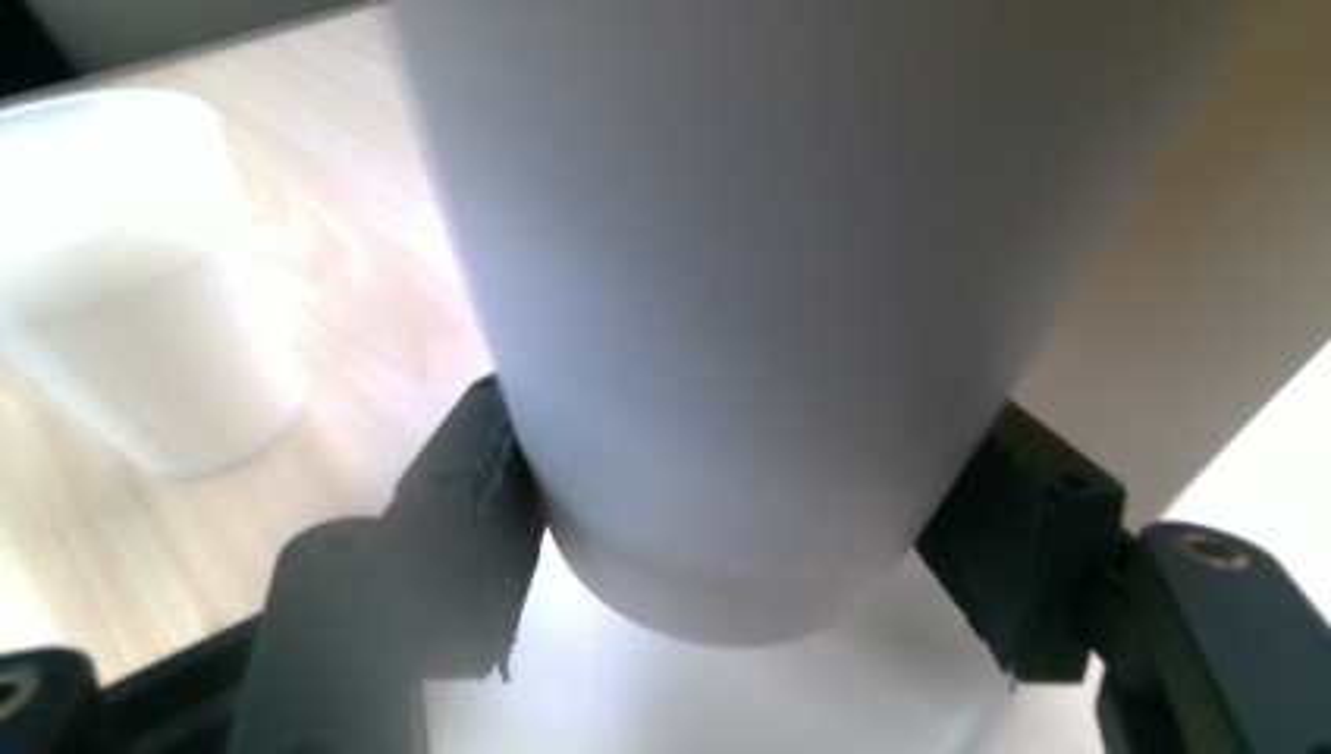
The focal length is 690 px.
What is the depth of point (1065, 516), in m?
0.065
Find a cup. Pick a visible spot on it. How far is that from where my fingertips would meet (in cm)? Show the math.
Where the fingertips would meet: pixel (718, 416), depth ≈ 11.2 cm
Cup: pixel (139, 322), depth ≈ 16.6 cm
Forward = object depth - fingertip depth = 16.6 - 11.2 = 5.4 cm
Right of the fingertips ≈ -13.8 cm
Down from the fingertips ≈ -2.0 cm
Straight-line distance = sqrt(forward^2 + right^2 + down^2) = sqrt(5.4^2 + (-13.8)^2 + (-2.0)^2) = 15.0 cm
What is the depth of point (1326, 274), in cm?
7.8
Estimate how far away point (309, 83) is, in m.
0.419
